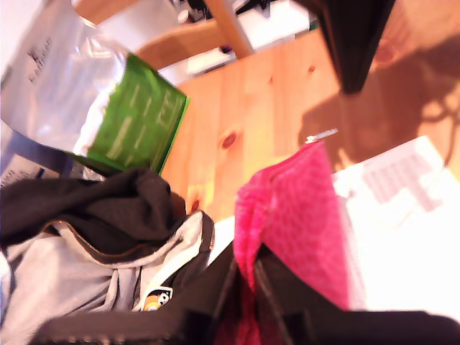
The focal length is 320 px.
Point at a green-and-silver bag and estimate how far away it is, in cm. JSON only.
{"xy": [137, 129], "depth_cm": 48.0}
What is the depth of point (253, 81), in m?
0.511
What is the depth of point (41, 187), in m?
0.444
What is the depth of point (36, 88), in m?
0.398
